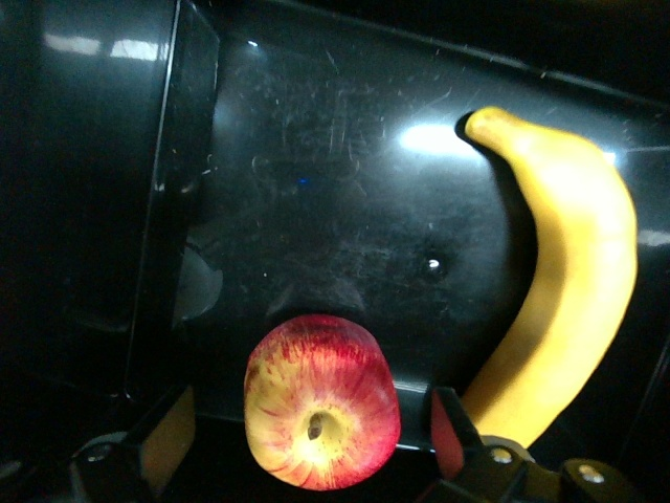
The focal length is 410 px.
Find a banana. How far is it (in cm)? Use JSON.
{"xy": [565, 282], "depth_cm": 18.5}
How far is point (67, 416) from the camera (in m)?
0.17
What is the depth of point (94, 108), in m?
0.15
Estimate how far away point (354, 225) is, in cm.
21.0
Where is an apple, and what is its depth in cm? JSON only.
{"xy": [320, 402], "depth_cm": 15.8}
